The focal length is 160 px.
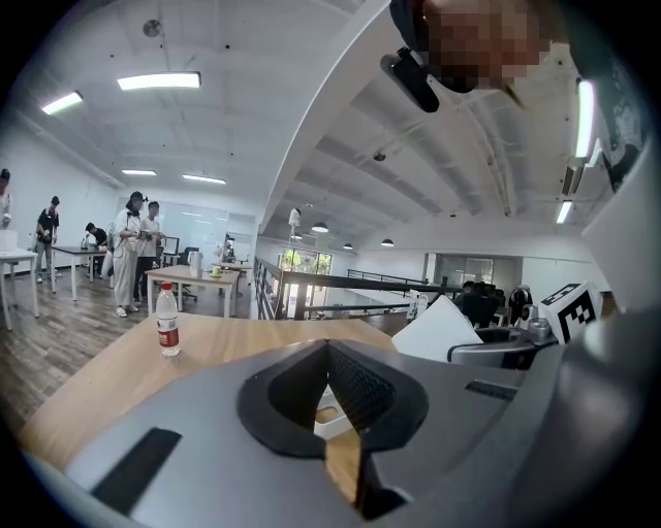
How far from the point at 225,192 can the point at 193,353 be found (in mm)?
5339

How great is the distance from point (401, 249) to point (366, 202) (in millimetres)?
2283

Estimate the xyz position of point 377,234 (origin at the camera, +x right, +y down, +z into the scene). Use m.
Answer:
(2.036, -1.208, 6.271)

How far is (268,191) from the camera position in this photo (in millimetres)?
4662

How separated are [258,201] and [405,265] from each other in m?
5.64

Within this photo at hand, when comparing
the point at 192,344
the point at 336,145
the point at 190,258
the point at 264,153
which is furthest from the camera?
the point at 264,153

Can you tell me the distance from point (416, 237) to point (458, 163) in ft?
10.71

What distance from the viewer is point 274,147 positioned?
301.0 centimetres

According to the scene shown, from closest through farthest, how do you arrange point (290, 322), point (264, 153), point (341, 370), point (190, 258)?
point (341, 370) < point (290, 322) < point (190, 258) < point (264, 153)

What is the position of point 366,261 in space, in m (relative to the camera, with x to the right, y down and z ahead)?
(1.472, -0.080, 6.015)

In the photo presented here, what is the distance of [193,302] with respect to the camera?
7.540 ft

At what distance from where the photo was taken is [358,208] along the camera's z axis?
5417 millimetres

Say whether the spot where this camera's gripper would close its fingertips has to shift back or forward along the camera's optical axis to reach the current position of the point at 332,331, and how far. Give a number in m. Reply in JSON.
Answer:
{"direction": "forward", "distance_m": 0.651}

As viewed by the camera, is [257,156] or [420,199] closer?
[257,156]

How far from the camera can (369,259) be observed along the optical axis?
603.1 cm

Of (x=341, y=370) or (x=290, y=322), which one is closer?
(x=341, y=370)

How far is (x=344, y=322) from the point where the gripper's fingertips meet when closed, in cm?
87.8

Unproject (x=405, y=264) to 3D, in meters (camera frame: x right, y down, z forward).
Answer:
(2.892, 0.040, 5.523)

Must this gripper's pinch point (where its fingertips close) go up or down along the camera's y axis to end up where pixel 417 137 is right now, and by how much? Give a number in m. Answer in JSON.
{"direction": "up", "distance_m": 2.260}

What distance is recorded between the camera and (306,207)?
5.49 meters

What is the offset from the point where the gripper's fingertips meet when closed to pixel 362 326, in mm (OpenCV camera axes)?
(193, 328, 780)

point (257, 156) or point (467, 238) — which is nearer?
point (257, 156)

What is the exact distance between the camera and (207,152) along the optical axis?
285.0 centimetres

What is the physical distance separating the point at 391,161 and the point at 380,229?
3.54 meters

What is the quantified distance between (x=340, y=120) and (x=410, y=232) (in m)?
4.68

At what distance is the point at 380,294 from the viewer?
5.01 meters

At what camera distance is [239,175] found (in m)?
4.00
